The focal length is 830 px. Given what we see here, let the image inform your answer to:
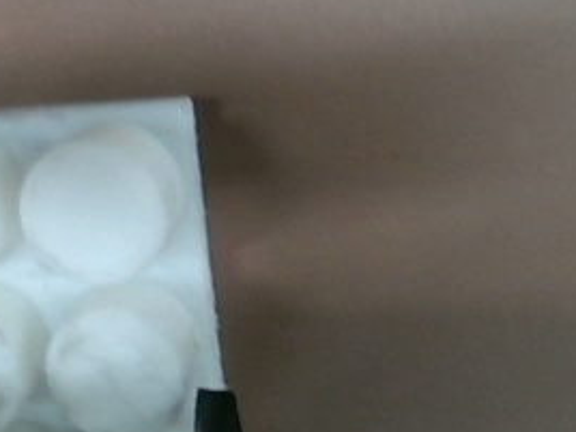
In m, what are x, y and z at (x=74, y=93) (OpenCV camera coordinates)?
(-0.042, -0.024, 0.160)

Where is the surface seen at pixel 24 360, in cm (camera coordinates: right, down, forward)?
(-4.9, 2.7, 15.2)

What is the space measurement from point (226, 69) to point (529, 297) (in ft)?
0.229

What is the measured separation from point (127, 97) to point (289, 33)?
0.034 m

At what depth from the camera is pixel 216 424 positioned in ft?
0.473

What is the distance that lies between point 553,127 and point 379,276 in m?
0.041

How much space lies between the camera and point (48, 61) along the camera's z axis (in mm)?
158

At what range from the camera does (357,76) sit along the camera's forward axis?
155mm

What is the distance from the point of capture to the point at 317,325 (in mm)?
170

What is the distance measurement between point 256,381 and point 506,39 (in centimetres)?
8.2

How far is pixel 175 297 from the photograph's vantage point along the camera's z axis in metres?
0.153

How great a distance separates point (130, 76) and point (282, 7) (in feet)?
0.105

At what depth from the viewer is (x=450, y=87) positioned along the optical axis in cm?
15.4

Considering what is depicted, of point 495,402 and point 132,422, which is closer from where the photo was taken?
point 132,422

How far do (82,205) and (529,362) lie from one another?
0.291 feet

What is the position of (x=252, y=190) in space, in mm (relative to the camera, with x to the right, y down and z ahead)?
(-7, -5, 163)

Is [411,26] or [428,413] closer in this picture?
[411,26]

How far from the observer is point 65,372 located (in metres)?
0.149

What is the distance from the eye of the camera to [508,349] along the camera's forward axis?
0.168 m

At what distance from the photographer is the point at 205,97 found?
0.518ft
